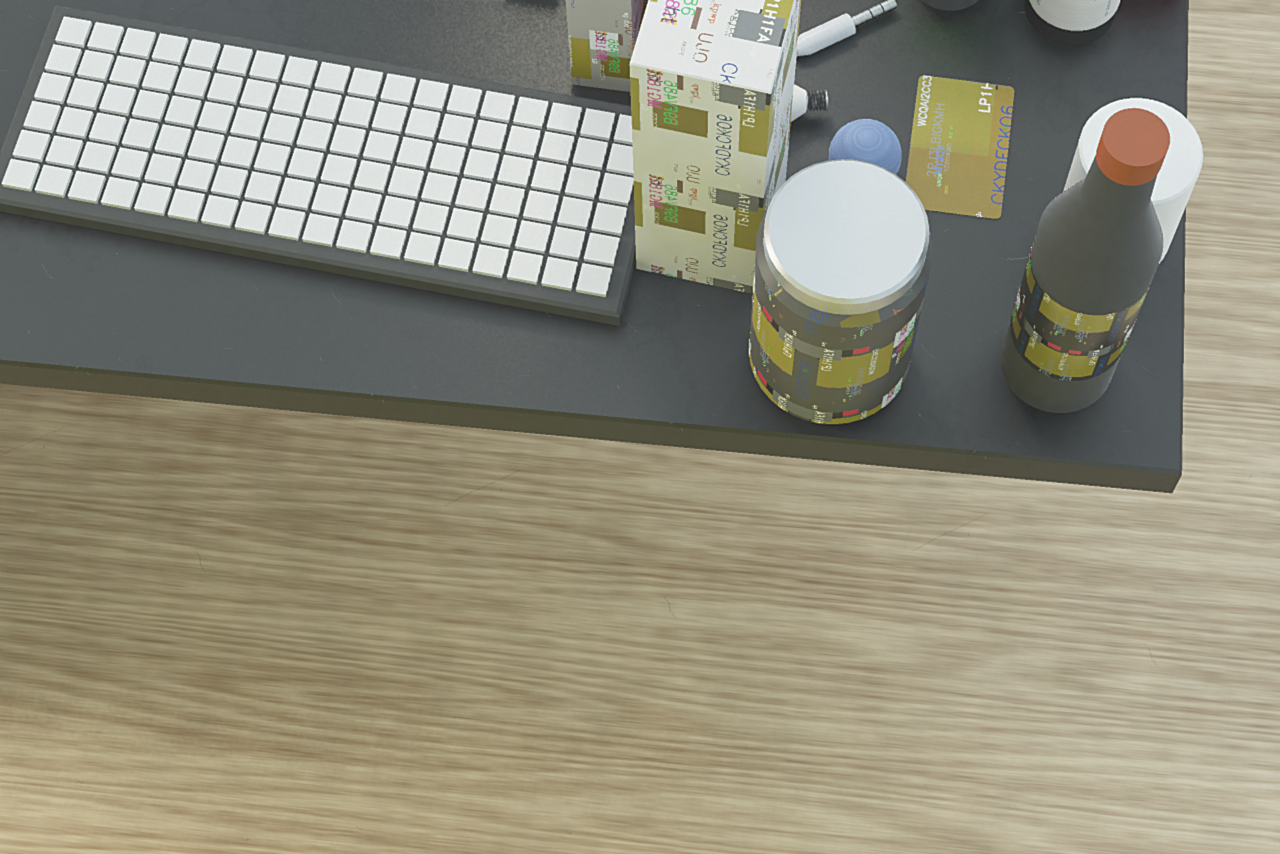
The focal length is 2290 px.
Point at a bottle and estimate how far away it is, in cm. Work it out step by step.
Position in the image: (1089, 271)
Edge pixels: (1034, 240), (1151, 278)
Apparent span = √((1151 - 1034)² + (278 - 240)²) = 123 px
True span ≈ 5.8 cm
Distance = focal length × true span / apparent span = 2290 × 5.8 / 123 = 108.0 cm
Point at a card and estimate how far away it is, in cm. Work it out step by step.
Position in the image: (960, 146)
Edge pixels: (911, 141), (1007, 153)
Apparent span = √((1007 - 911)² + (153 - 141)²) = 97 px
True span ≈ 5.3 cm
Distance = focal length × true span / apparent span = 2290 × 5.3 / 97 = 125.1 cm
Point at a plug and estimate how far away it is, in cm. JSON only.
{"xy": [839, 28], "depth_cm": 129.4}
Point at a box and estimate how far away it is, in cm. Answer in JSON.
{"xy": [710, 132], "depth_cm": 109.8}
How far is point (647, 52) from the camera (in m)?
1.063
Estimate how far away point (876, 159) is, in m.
1.232
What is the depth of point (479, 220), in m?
1.242
